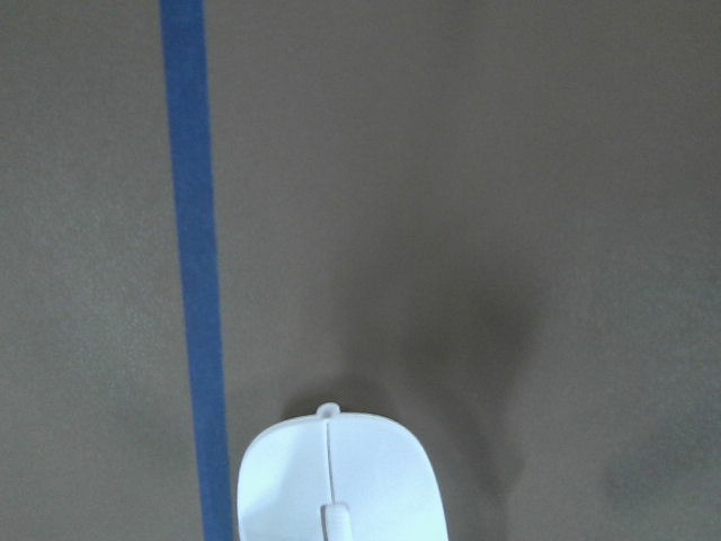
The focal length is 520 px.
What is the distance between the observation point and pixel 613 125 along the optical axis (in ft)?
0.388

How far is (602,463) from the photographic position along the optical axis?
154 millimetres

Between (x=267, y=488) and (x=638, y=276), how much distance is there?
0.362 feet

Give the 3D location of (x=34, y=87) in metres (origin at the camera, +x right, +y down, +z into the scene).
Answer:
(-0.079, -0.045, 0.125)

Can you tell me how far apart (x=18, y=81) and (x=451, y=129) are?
10.4cm

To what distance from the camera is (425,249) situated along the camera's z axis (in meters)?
0.134

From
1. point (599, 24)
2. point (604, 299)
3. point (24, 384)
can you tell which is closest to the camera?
point (599, 24)

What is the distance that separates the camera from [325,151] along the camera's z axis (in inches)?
4.97

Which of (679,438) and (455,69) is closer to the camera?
(455,69)

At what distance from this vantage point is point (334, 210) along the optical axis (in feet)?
0.432

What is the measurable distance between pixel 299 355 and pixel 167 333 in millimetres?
38

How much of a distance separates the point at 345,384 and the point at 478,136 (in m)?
0.078

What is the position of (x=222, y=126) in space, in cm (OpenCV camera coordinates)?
(-3.3, -3.5, 12.5)

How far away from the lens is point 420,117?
0.121m

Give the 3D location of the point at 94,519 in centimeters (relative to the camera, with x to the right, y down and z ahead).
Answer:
(-9.2, 8.6, 18.1)

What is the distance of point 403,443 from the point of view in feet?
0.445

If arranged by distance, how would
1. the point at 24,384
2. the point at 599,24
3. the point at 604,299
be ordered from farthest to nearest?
the point at 24,384
the point at 604,299
the point at 599,24

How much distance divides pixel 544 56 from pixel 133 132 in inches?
3.84

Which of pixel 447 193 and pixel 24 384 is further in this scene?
pixel 24 384

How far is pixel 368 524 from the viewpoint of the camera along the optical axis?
13.5cm

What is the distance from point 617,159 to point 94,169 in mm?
128

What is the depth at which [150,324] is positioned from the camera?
5.86 inches
